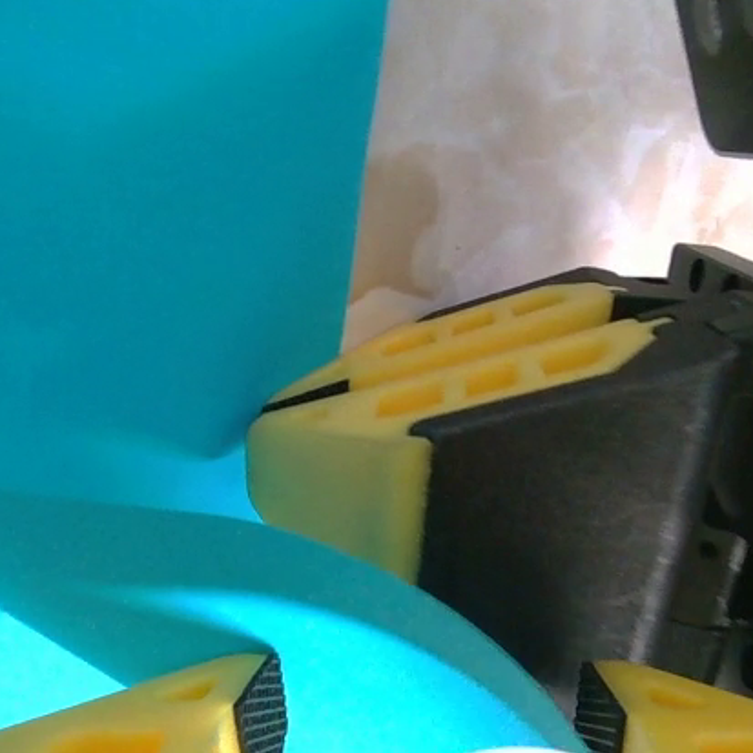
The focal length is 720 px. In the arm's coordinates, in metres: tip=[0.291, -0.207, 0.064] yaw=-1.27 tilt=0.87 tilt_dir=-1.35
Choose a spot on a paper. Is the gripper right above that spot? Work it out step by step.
Paper: pixel (92, 206)
Spot straight below the gripper: (206, 537)
Offset right in the image: about -0.008 m
Offset up in the image: about 0.057 m
Image right, in the arm's axes = (cos(yaw), sin(yaw)) = (cos(-1.27), sin(-1.27)) = (0.296, -0.955)
Image up, in the arm's axes = (-sin(yaw), cos(yaw)) = (0.955, 0.296)
Move = offset right * image right + offset up * image up = -0.008 * (0.296, -0.955) + 0.057 * (0.955, 0.296) = (0.052, 0.025) m
Target = tip + move = (0.291, -0.207) + (0.052, 0.025) = (0.343, -0.182) m
Length of the move = sqrt(0.052^2 + 0.025^2) = 0.058 m
Lined up (within 0.02 m)? 0.058 >= 0.02, so no
